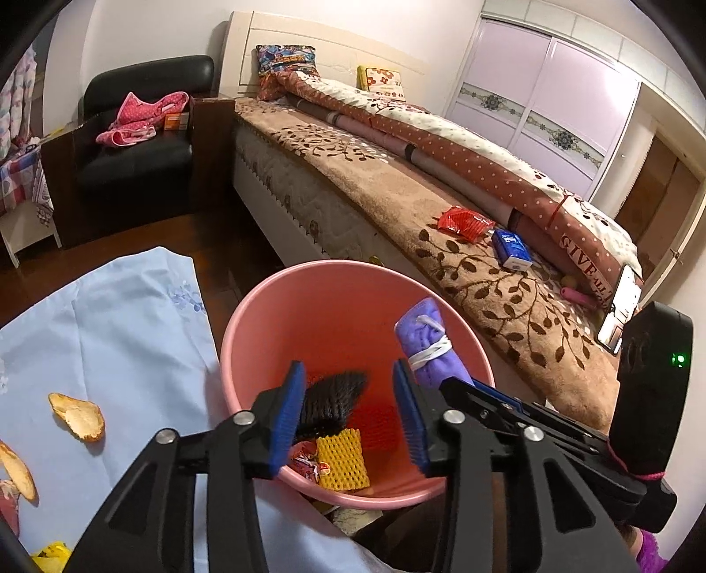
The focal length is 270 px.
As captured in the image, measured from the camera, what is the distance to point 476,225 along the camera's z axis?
0.402 meters

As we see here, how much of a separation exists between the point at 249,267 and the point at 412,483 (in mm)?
945

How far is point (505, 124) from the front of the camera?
189.1 centimetres

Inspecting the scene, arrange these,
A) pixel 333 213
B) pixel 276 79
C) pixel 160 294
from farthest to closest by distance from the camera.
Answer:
pixel 276 79
pixel 333 213
pixel 160 294

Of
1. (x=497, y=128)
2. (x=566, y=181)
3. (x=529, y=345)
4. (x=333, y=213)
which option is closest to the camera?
(x=529, y=345)

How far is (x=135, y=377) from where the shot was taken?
16.2 cm

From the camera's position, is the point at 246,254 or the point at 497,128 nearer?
the point at 246,254

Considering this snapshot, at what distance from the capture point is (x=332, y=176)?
21.15 inches

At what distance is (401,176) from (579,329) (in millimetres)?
476

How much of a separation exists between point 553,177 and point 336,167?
230.6 cm

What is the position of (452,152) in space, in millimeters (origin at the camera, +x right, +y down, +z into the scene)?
(235, -341, 534)

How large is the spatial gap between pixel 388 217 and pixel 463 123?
270.9 centimetres

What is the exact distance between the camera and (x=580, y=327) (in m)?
0.336

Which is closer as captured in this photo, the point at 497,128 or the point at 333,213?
the point at 333,213

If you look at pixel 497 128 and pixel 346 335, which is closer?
pixel 346 335

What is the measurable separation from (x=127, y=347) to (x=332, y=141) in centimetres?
71.2

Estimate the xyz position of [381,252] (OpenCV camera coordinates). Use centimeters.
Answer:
(5.5, -8.7, 49.3)

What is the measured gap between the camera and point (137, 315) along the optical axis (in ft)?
0.634

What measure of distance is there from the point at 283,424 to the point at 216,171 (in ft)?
4.133

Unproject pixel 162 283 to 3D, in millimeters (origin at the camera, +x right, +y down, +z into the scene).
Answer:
(-188, -16, 224)

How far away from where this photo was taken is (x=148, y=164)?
777 mm

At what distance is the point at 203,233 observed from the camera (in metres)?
1.025

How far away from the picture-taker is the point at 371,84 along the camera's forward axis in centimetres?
149.7
